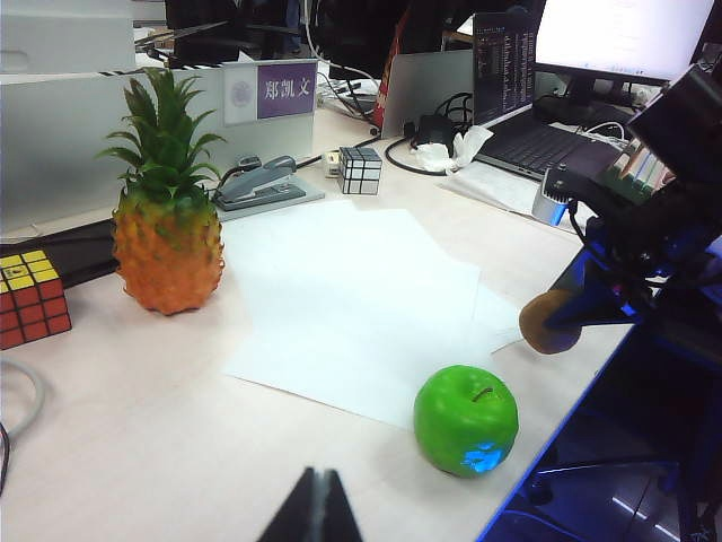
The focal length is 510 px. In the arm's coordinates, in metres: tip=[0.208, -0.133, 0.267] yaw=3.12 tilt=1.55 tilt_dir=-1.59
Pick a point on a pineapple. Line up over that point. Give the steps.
Pineapple: at (166, 236)
Spot straight below the gripper: below the image
Offset right in the image: about -0.171 m
Offset up in the image: about 0.352 m
Image right, in the arm's axes = (cos(yaw), sin(yaw)) = (cos(3.12), sin(3.12)) = (-1.000, 0.022)
Image up, in the arm's axes = (-sin(yaw), cos(yaw)) = (-0.022, -1.000)
Move = offset right * image right + offset up * image up = -0.171 * (-1.000, 0.022) + 0.352 * (-0.022, -1.000) = (0.163, -0.356) m
New position = tip + move = (0.208, -0.133) + (0.163, -0.356) = (0.371, -0.489) m
Length of the move = sqrt(0.163^2 + (-0.356)^2) = 0.392 m
Already lined up (within 0.02 m)? 0.392 >= 0.02, so no
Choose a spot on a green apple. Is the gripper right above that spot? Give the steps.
Green apple: at (465, 407)
Spot straight below the gripper: below the image
Offset right in the image: about 0.087 m
Offset up in the image: about 0.209 m
Image right, in the arm's axes = (cos(yaw), sin(yaw)) = (cos(3.12), sin(3.12)) = (-1.000, 0.022)
Image up, in the arm's axes = (-sin(yaw), cos(yaw)) = (-0.022, -1.000)
Move = offset right * image right + offset up * image up = 0.087 * (-1.000, 0.022) + 0.209 * (-0.022, -1.000) = (-0.092, -0.207) m
New position = tip + move = (0.208, -0.133) + (-0.092, -0.207) = (0.116, -0.340) m
Length of the move = sqrt((-0.092)^2 + (-0.207)^2) = 0.227 m
Lined up (within 0.02 m)? 0.227 >= 0.02, so no
